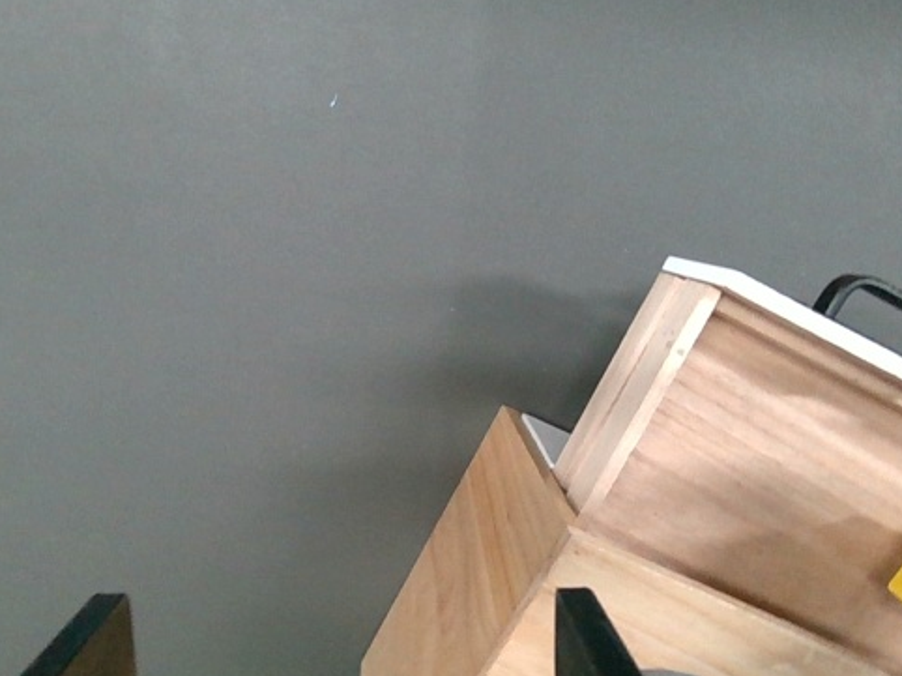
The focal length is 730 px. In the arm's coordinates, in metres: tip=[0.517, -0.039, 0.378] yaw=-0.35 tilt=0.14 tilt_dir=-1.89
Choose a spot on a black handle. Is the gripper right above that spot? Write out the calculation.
Black handle: pixel (846, 285)
Spot straight below the gripper: (376, 331)
Error right in the image ≈ 0.252 m
Error up in the image ≈ 0.046 m
Image right, in the arm's axes = (cos(yaw), sin(yaw)) = (cos(-0.35), sin(-0.35)) = (0.939, -0.343)
Image up, in the arm's axes = (-sin(yaw), cos(yaw)) = (0.343, 0.939)
Move = error right × image right + error up × image up = 0.252 × (0.939, -0.343) + 0.046 × (0.343, 0.939) = (0.252, -0.043) m
Target = tip + move = (0.517, -0.039) + (0.252, -0.043) = (0.769, -0.082) m
Distance to move = √(0.252² + (-0.043)²) = 0.256 m
Lined up (within 0.02 m)? 0.256 ≥ 0.02, so no
